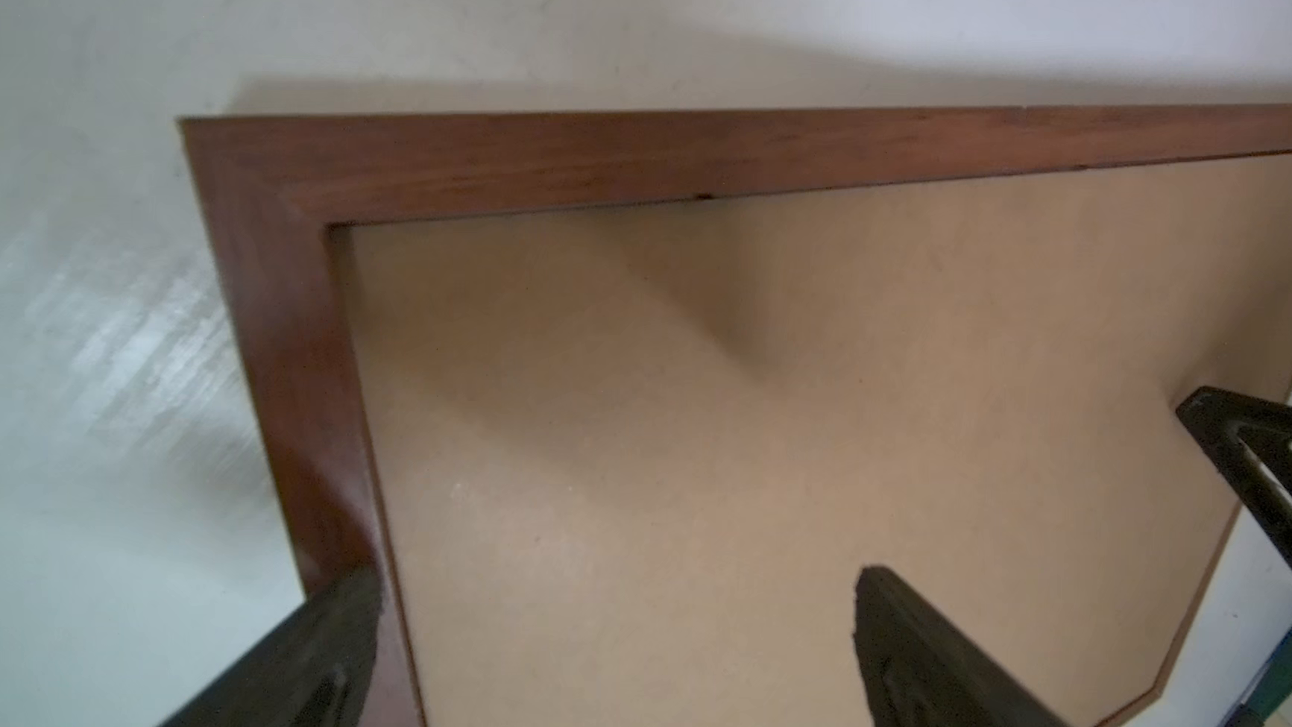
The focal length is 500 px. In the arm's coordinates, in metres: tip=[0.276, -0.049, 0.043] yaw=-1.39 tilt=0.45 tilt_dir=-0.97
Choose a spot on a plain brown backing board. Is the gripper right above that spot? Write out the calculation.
Plain brown backing board: pixel (678, 406)
Going straight down, the gripper lands at: (564, 504)
Offset right in the picture ≈ 0.030 m
Offset up in the picture ≈ 0.019 m
Picture right, in the arm's axes = (cos(yaw), sin(yaw)) = (cos(-1.39), sin(-1.39)) = (0.180, -0.984)
Picture up, in the arm's axes = (-sin(yaw), cos(yaw)) = (0.984, 0.180)
Move = offset right * picture right + offset up * picture up = 0.030 * (0.180, -0.984) + 0.019 * (0.984, 0.180) = (0.024, -0.026) m
Target = tip + move = (0.276, -0.049) + (0.024, -0.026) = (0.300, -0.075) m
Distance to move = sqrt(0.024^2 + (-0.026)^2) = 0.035 m
Lined up (within 0.02 m)? 0.035 >= 0.02, so no
